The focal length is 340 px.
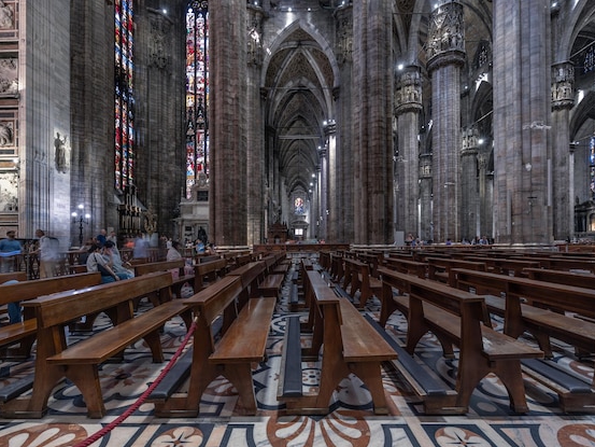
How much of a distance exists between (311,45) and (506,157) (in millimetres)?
22021

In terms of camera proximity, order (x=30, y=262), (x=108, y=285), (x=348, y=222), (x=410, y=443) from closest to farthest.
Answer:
(x=410, y=443), (x=108, y=285), (x=30, y=262), (x=348, y=222)

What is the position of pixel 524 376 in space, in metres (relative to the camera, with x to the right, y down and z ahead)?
(1.89, 1.27, 2.80)

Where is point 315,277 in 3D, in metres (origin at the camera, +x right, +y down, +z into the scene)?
(0.18, 0.54, 3.41)

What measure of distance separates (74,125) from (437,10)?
1986 cm

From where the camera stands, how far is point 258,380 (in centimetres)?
279

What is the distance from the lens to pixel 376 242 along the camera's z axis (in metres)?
13.2

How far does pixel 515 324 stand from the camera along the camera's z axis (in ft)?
10.0

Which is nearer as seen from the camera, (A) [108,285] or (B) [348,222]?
(A) [108,285]

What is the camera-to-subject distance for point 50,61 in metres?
11.7

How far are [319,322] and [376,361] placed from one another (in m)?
1.11

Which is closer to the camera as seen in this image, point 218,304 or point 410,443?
point 410,443

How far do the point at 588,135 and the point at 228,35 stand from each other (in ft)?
131

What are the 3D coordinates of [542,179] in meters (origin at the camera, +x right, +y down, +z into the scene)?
(8.41, -1.51, 11.54)

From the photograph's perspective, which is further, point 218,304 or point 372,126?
point 372,126

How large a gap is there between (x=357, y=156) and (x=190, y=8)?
2170cm

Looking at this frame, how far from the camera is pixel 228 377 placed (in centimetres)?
221

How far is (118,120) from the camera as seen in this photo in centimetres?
2101

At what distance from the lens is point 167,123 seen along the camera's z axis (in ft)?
78.4

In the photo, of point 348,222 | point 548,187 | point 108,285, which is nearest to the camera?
point 108,285

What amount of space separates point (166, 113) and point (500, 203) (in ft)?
70.5

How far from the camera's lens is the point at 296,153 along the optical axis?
200 ft

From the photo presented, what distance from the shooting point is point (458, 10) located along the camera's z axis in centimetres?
1885
